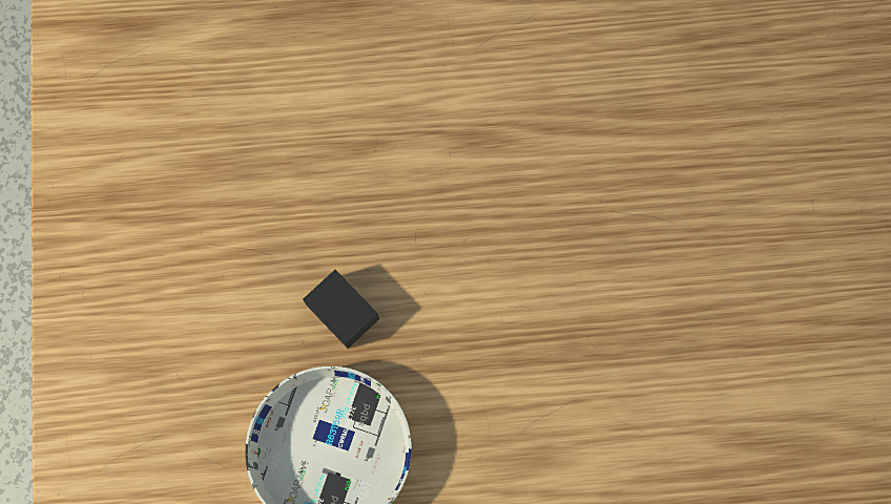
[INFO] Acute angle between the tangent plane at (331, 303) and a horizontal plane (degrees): 0 deg
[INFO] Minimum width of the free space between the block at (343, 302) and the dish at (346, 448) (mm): 16 mm
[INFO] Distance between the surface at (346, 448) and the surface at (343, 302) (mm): 100 mm
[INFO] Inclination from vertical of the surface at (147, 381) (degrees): 90 deg
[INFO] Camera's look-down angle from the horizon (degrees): 77 deg
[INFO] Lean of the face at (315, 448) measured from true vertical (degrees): 90 deg
